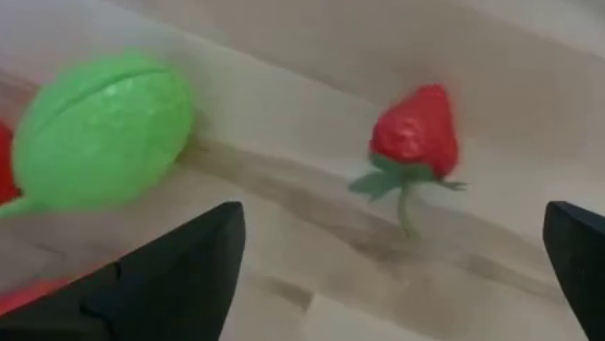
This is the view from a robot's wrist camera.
1. How far must the jaws travel forward to reach the level of the green fruit at <98, 133>? Answer in a sentence.
The along-axis distance from the fingertips to the green fruit at <98, 133> works out to 4.4 centimetres.
2. How far must the jaws travel forward to reach the level of the small strawberry at <411, 135>? Answer in a sentence.
The along-axis distance from the fingertips to the small strawberry at <411, 135> works out to 4.4 centimetres.
3. If the end effector should aim straight at the small strawberry at <411, 135>, what in-plane move is needed? Answer in a sentence.
The horizontal and vertical correction to target the small strawberry at <411, 135> is 0.5 centimetres to the right and 0.7 centimetres up.
4. For the next grasp on the green fruit at <98, 133>, shift left or shift right? Answer in a sentence.
Aligning the TCP with the green fruit at <98, 133> requires a shift to the left.
